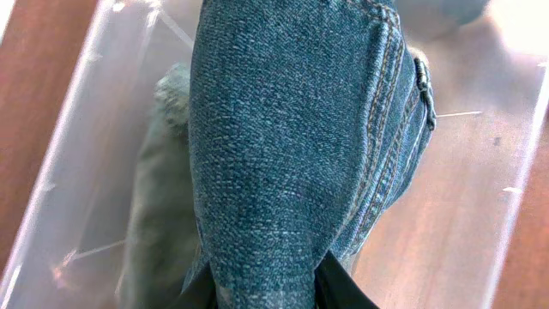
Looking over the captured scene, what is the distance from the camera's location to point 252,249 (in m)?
0.07

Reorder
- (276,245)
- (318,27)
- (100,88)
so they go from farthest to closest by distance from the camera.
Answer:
(100,88) → (318,27) → (276,245)

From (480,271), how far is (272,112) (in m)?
0.35

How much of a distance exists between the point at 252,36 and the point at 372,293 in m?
0.31

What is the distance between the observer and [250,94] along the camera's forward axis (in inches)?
2.91

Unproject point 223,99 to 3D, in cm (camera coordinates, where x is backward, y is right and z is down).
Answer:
(-7.4, -1.4, -1.5)

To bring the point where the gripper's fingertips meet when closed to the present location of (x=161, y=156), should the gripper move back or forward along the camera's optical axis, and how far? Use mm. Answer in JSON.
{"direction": "forward", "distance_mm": 124}

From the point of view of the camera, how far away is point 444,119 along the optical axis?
303 millimetres

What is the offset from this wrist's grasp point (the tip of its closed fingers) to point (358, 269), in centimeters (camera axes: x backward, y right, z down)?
(-20.2, 9.1, 8.8)

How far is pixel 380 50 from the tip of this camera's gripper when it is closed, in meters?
0.08

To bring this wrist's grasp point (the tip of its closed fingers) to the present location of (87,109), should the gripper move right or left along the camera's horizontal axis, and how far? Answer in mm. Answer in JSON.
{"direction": "left", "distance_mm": 115}

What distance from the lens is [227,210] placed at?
68 millimetres

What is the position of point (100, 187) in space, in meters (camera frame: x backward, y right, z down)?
(-0.202, -0.127, 0.024)

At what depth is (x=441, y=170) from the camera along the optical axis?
30.2cm

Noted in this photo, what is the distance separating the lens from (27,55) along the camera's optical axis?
29.7 cm

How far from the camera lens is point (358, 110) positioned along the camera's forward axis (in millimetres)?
96

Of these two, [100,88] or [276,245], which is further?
[100,88]

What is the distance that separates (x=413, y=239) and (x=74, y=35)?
0.43m

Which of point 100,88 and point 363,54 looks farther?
point 100,88

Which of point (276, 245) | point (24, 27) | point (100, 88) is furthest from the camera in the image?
point (24, 27)

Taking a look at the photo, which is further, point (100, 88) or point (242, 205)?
point (100, 88)

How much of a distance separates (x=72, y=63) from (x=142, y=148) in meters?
0.16

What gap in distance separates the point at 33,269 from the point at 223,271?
175mm

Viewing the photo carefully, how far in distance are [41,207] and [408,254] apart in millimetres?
323

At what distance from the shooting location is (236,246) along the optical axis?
66 mm

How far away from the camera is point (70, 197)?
179 mm

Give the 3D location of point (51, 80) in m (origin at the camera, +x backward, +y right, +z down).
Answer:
(-0.297, -0.241, -0.081)
